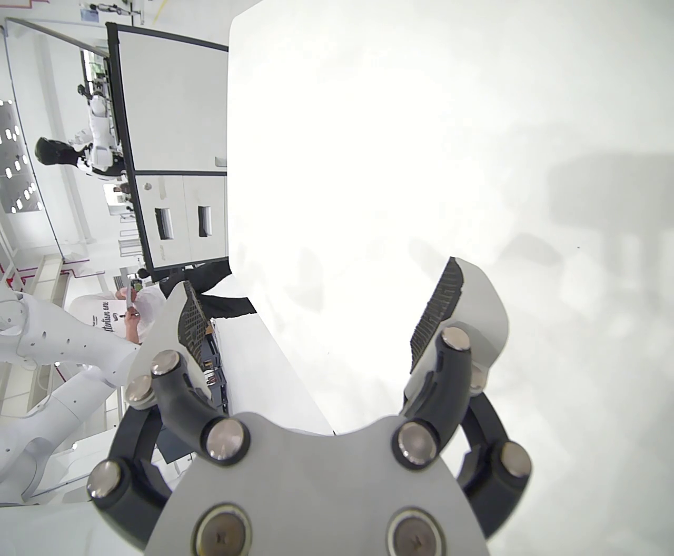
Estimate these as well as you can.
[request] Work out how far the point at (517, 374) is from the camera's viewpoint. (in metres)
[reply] About 0.171 m.
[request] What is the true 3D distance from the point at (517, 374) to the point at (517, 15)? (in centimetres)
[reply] About 23.3 cm.
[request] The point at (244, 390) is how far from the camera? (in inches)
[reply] About 144.7 in.
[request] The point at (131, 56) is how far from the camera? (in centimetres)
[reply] About 57.5 cm.
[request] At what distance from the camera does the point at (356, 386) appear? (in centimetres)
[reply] About 33.6 cm.
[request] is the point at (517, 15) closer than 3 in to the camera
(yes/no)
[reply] No.
